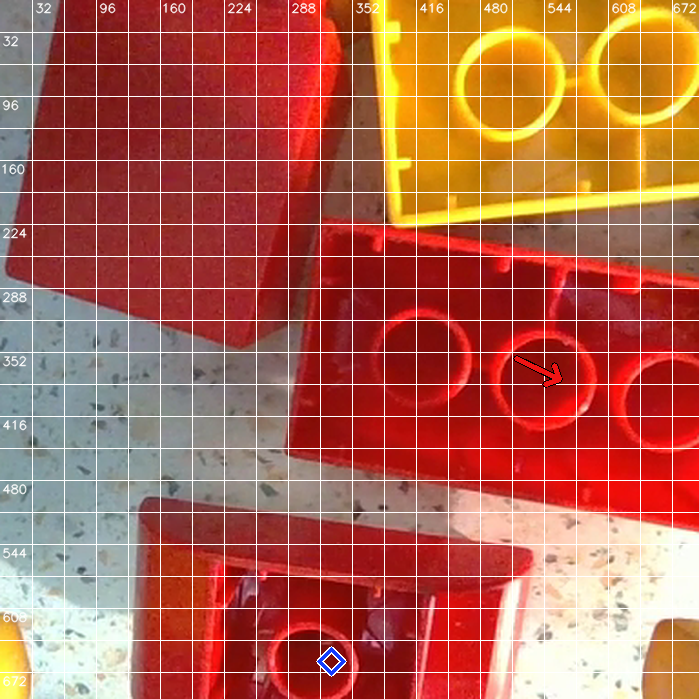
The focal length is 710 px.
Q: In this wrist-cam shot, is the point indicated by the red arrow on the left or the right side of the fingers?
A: Right.
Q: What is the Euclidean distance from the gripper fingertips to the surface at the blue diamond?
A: 0.014 meters.
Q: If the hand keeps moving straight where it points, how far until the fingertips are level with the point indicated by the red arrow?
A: 0.017 meters.
